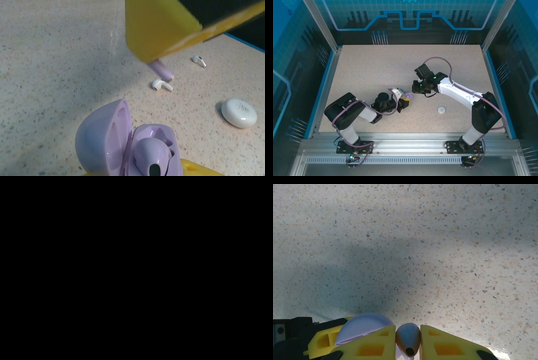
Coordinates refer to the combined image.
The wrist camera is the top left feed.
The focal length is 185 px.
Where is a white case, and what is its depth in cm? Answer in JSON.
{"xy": [239, 112], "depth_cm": 24.7}
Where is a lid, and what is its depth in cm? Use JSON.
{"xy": [101, 141], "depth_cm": 5.6}
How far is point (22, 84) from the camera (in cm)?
21.3
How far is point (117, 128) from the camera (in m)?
0.07
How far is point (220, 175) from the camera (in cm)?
7.0
